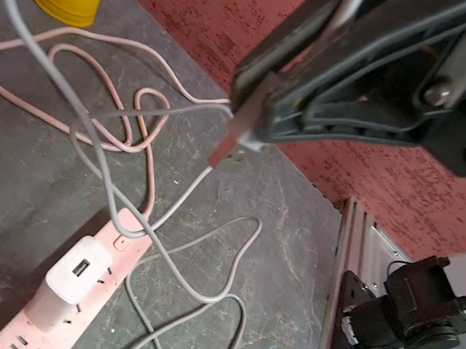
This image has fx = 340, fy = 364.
<question>width check, the white charger block seen at (83, 265) vs 1 centimeter: is it wider</question>
<answer>yes</answer>
<question>How long does the white charger block seen at (83, 265) measure from end to end, in cm? Tell me briefly.</question>
<answer>Roughly 7 centimeters.</answer>
